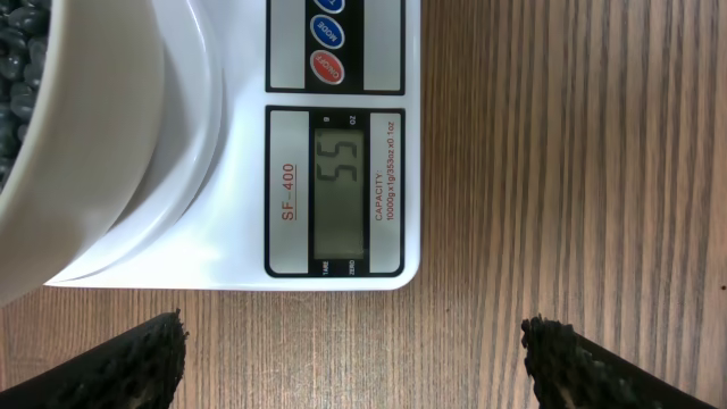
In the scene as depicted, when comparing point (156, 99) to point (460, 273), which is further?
point (460, 273)

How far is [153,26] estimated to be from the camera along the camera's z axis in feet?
0.345

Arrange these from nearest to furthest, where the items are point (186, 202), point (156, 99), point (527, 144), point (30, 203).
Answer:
point (30, 203) → point (156, 99) → point (186, 202) → point (527, 144)

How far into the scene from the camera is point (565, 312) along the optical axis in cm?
16.2

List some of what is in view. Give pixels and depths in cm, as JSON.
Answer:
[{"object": "bowl", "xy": [78, 148], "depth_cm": 7.7}]

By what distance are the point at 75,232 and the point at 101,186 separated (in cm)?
1.2

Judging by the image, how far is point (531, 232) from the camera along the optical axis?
0.162 m

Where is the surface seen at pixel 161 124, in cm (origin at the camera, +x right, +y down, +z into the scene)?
(-7.1, -2.8, 12.9)

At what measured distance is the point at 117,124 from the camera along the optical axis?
0.291ft

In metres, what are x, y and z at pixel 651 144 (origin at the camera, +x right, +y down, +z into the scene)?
(0.126, -0.027, 0.160)

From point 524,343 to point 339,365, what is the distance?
8.3cm

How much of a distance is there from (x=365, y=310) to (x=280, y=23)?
0.413 feet

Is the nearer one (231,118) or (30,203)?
(30,203)

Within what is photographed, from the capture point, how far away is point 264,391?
0.551ft

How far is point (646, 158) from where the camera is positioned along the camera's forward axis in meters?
0.160

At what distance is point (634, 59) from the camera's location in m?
0.160

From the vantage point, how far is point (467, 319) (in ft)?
0.538

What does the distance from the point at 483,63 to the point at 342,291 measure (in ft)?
0.392
